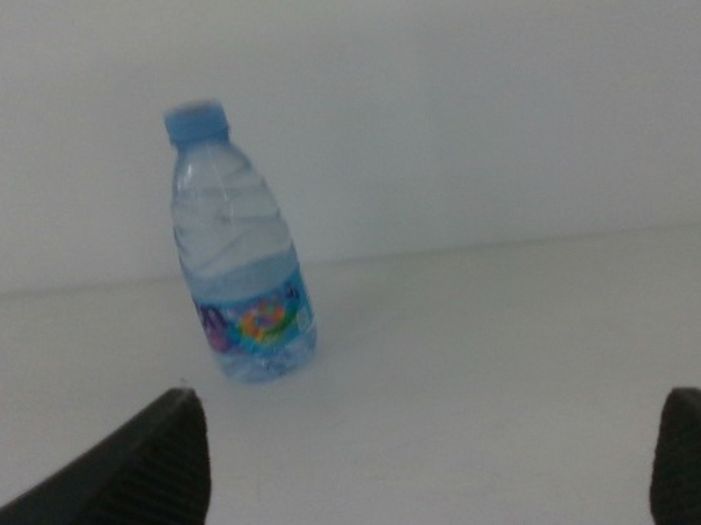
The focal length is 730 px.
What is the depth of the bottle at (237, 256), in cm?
42.7
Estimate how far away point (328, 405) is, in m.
0.421
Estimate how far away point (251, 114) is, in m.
0.534
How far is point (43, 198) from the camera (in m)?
0.583
